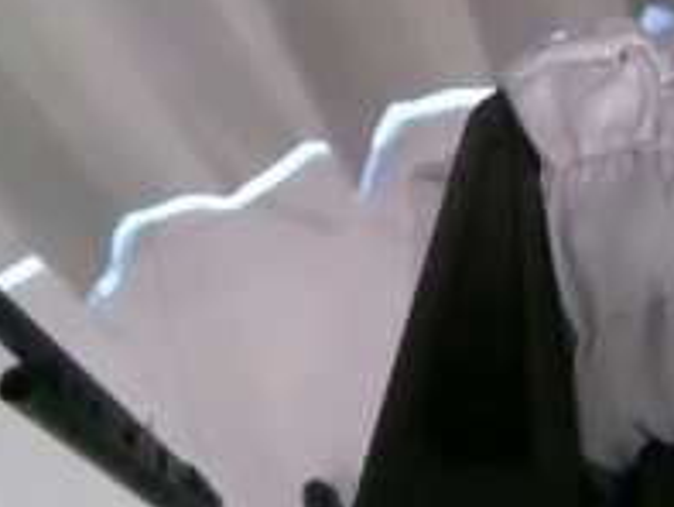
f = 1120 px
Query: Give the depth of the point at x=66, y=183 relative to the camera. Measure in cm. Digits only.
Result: 152
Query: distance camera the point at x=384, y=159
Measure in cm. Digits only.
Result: 160
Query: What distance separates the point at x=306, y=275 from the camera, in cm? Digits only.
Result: 155
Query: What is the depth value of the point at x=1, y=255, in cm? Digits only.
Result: 156
